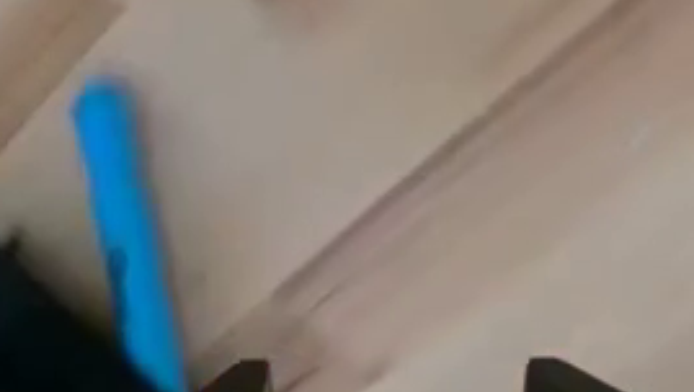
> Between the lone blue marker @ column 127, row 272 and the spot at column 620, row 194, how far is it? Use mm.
About 151 mm.
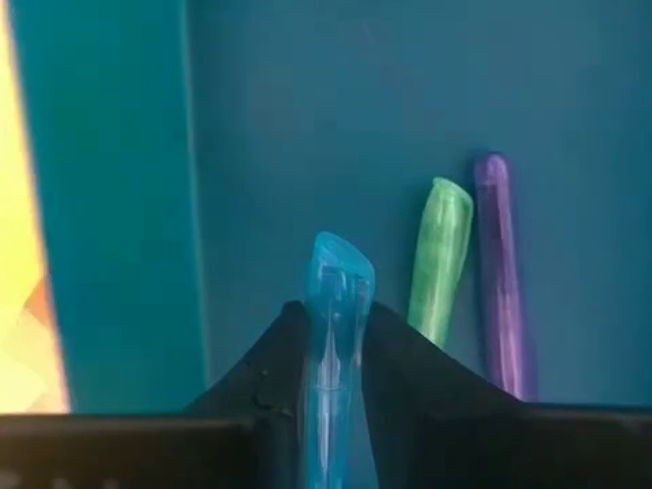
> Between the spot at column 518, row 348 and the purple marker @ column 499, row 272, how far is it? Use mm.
About 26 mm.
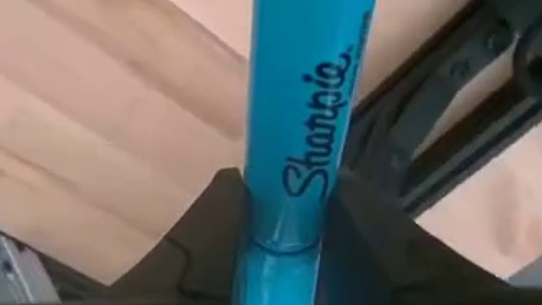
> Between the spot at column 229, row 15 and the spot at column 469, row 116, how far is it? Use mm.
About 147 mm.
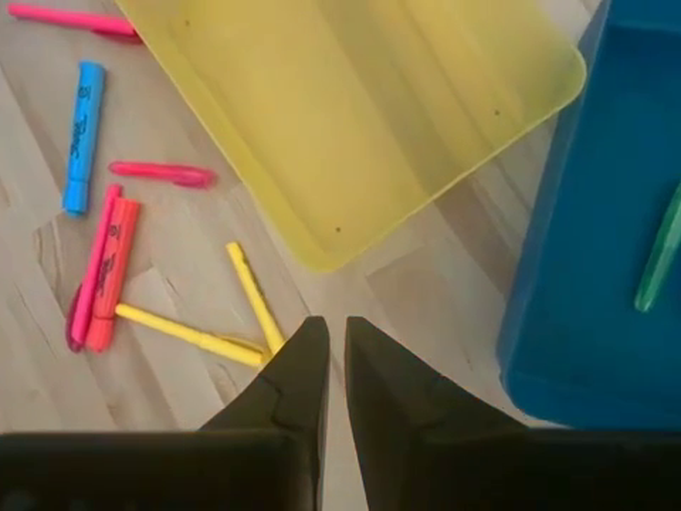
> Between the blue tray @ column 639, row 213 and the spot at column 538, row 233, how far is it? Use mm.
About 79 mm.
